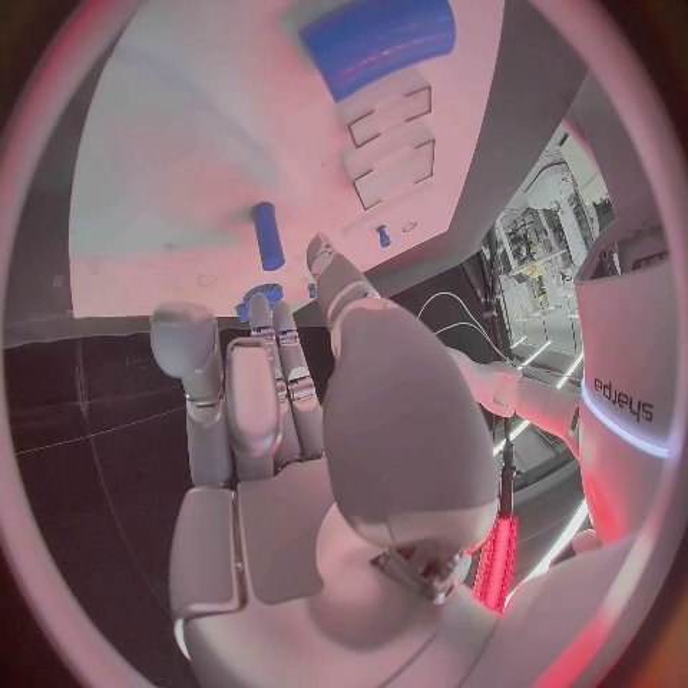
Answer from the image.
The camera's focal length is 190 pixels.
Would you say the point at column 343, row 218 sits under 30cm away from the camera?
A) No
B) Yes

B) Yes

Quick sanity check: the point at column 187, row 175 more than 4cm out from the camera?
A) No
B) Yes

B) Yes

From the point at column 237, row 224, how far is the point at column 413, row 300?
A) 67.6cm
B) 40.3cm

A) 67.6cm

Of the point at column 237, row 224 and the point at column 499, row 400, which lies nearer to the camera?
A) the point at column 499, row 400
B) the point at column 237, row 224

B) the point at column 237, row 224

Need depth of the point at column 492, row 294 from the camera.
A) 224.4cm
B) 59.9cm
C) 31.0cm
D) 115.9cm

B) 59.9cm

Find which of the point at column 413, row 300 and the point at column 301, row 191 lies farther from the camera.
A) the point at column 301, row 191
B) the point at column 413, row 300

B) the point at column 413, row 300

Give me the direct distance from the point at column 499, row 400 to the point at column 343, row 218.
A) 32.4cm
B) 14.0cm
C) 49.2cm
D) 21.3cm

C) 49.2cm

